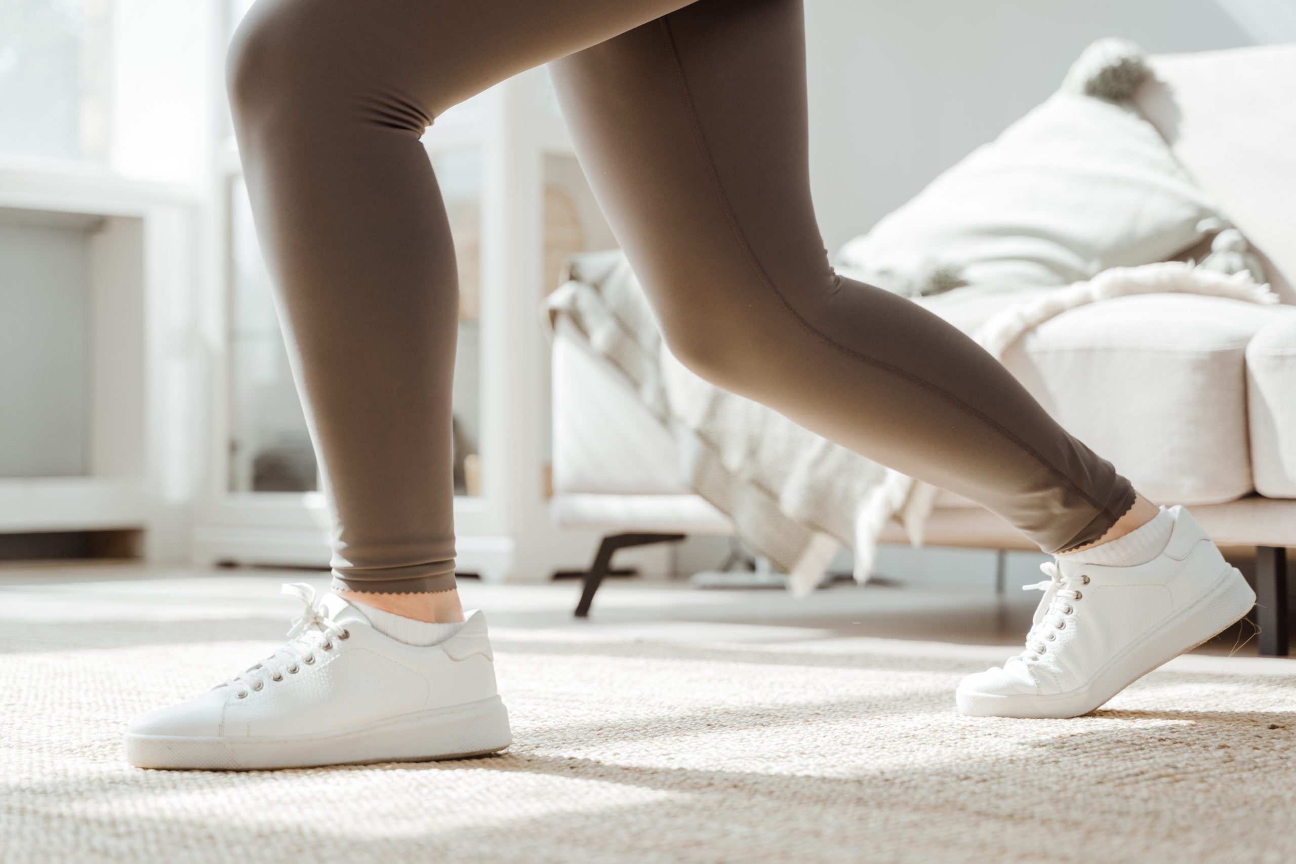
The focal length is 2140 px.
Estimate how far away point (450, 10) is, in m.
1.449
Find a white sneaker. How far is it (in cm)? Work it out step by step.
Location: (336, 702)
Endpoints: (126, 733), (494, 679)
Size in the image = √((494 − 126)² + (733 − 679)²) = 372 px
True size ≈ 27.0 cm
Depth = focal length × true size ÷ size in the image = 2140 × 27.0 ÷ 372 = 155.3 cm
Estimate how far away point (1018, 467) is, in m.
1.686
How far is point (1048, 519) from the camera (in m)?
1.736
